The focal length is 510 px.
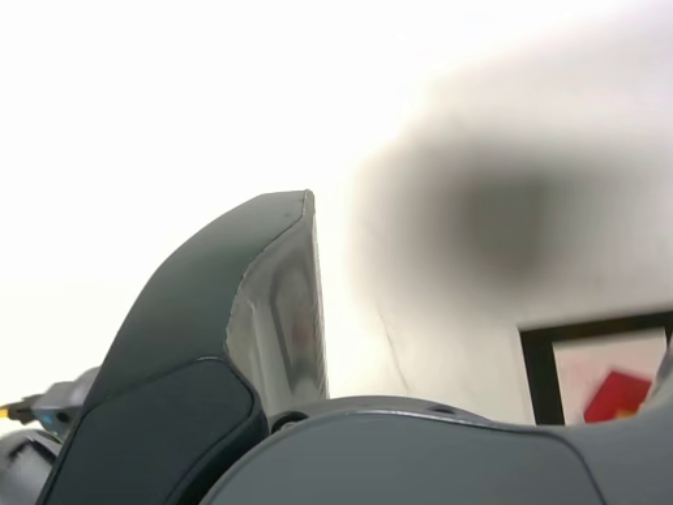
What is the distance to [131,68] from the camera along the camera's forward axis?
284 millimetres

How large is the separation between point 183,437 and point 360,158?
240 mm

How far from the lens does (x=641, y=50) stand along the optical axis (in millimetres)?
245

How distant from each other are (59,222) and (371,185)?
0.216 meters

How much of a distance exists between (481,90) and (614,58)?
0.062m

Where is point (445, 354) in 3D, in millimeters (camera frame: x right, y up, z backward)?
(71, -66, -338)

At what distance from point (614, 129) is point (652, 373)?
0.157 metres

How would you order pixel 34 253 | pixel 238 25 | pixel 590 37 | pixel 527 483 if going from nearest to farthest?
1. pixel 527 483
2. pixel 590 37
3. pixel 238 25
4. pixel 34 253

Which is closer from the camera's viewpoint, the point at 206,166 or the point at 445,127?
the point at 445,127

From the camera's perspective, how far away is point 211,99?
0.286 meters

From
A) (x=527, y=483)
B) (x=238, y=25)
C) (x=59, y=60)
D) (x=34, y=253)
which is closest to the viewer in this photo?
(x=527, y=483)

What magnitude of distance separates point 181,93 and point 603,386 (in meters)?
0.315

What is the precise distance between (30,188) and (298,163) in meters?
0.187

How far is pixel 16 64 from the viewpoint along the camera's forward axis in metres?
0.293

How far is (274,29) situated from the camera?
0.866 feet

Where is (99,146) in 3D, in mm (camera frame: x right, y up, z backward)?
(-148, 66, -309)

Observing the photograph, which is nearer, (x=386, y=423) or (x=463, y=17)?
(x=386, y=423)

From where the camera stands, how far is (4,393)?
0.425 m

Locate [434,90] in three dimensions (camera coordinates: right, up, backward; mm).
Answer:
(51, 84, -266)

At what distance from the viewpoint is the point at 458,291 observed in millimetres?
316

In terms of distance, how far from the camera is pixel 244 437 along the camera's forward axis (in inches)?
2.55

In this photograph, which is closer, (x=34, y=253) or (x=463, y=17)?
(x=463, y=17)

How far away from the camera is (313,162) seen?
0.961ft
